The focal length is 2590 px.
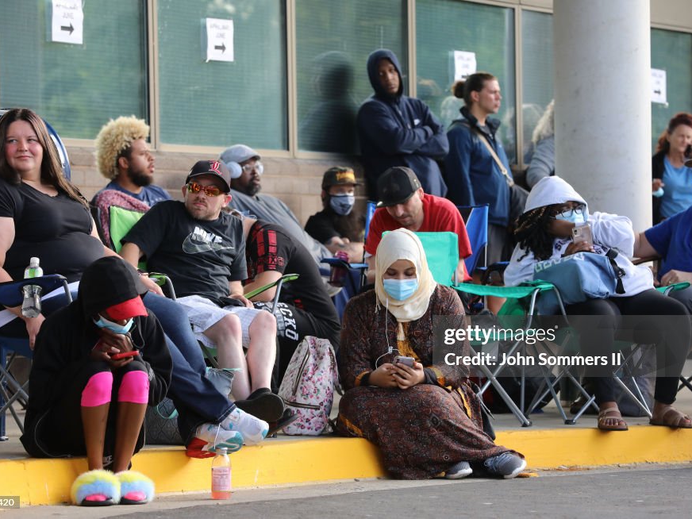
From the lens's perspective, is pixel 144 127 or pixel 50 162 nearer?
pixel 50 162

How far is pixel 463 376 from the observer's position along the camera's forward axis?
12264mm

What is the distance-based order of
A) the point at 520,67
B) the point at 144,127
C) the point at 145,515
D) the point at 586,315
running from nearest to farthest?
1. the point at 145,515
2. the point at 586,315
3. the point at 144,127
4. the point at 520,67

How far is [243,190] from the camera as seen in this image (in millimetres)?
17861

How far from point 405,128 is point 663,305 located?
6.09m

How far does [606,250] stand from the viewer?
1450 centimetres

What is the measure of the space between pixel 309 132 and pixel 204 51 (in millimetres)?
1506

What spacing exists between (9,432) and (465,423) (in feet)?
9.10

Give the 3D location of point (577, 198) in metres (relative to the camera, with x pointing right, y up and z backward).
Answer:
(1.30, 0.34, -14.56)

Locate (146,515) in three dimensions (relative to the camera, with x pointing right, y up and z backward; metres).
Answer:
(-0.71, -0.91, -9.18)

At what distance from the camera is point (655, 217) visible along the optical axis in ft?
72.0

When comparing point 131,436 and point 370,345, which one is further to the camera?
point 370,345

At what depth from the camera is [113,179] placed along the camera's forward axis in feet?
54.9

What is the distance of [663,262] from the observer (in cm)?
1629

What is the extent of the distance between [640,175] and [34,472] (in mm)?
8799

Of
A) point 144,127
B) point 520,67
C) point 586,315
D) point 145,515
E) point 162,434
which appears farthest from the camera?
point 520,67

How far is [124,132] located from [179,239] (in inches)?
135

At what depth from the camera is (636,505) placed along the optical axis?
989 centimetres

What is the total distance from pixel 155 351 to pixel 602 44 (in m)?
8.09

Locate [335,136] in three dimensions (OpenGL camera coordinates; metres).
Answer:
(-0.09, 1.00, -21.00)

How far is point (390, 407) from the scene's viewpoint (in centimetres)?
1197

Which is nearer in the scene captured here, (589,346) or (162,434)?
(162,434)

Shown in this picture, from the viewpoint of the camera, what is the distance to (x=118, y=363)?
33.2 feet
